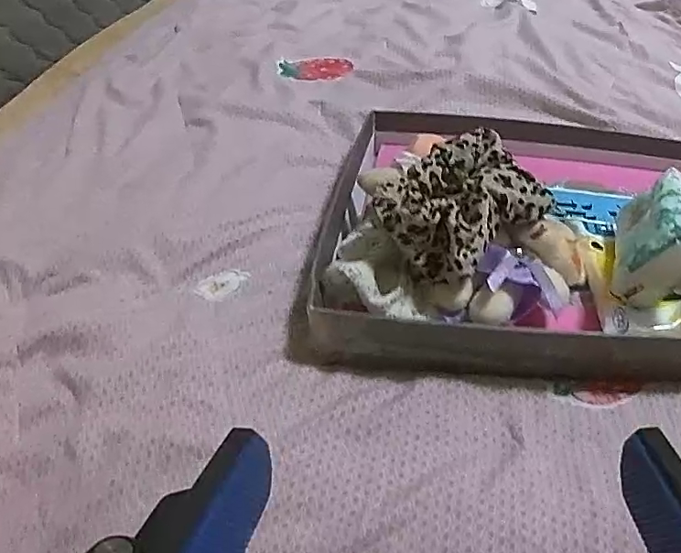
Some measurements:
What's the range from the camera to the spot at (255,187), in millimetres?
Roughly 395 mm
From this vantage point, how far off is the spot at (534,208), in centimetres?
Roughly 28.3 cm
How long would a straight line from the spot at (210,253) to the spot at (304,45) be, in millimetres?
Roughly 336 mm
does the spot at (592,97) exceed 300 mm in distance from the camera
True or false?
True
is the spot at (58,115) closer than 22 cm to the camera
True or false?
False
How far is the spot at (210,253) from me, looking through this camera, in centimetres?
Roughly 34.6 cm
